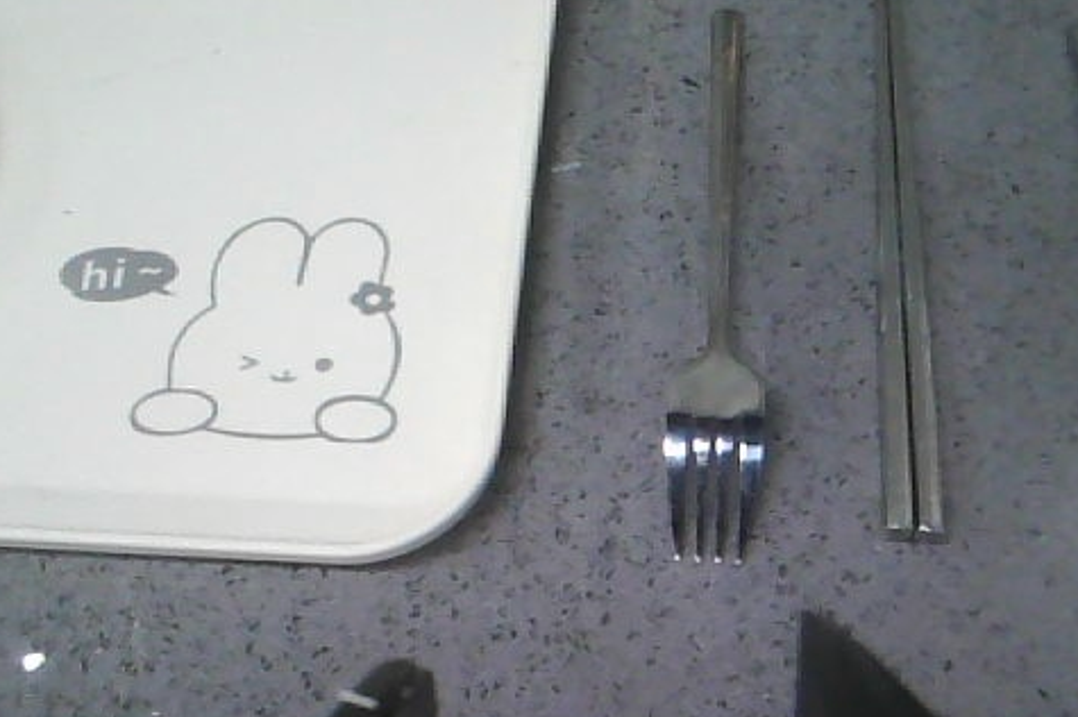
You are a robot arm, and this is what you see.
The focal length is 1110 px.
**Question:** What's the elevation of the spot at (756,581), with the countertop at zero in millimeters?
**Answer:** ~0 millimetres.

